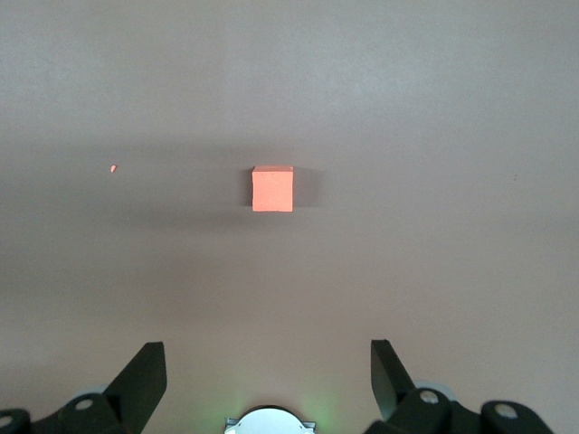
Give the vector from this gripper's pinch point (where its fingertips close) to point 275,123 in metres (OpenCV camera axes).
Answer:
(-0.014, -0.205, 0.372)

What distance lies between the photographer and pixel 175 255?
1.979 ft

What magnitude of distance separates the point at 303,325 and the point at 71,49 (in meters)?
0.579

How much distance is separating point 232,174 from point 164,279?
0.230m

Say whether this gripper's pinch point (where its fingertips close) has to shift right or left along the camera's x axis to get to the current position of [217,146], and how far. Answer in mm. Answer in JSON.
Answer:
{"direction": "left", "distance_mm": 105}

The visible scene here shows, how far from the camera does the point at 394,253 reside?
600 millimetres

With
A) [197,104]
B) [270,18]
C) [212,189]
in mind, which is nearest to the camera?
[270,18]

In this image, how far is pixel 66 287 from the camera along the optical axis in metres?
0.622

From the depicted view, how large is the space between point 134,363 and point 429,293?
585mm

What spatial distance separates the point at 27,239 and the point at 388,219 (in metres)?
0.614

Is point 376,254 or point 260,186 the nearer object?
point 260,186

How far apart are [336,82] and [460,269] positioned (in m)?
0.381

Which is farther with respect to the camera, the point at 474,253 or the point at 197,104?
the point at 474,253

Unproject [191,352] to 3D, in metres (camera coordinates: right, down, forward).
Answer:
(-0.191, 0.255, 0.663)

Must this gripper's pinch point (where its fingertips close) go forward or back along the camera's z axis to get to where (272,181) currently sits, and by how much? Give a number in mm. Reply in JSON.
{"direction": "forward", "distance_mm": 337}

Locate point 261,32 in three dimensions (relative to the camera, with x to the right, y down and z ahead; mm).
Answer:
(-43, -266, 496)

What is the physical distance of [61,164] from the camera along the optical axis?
55.5cm

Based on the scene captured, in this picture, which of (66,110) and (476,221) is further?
(476,221)

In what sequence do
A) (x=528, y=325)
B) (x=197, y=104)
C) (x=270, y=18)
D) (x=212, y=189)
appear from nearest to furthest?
(x=270, y=18)
(x=197, y=104)
(x=212, y=189)
(x=528, y=325)

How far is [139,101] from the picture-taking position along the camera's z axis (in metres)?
0.526

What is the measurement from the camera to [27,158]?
0.553 metres

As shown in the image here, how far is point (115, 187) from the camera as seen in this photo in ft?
1.860

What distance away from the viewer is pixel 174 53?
505mm

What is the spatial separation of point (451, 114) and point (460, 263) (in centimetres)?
25.3

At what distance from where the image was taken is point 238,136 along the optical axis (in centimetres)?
54.2

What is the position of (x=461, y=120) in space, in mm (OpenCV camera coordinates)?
(260, -150, 532)

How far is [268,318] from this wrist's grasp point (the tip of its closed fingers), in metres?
0.493
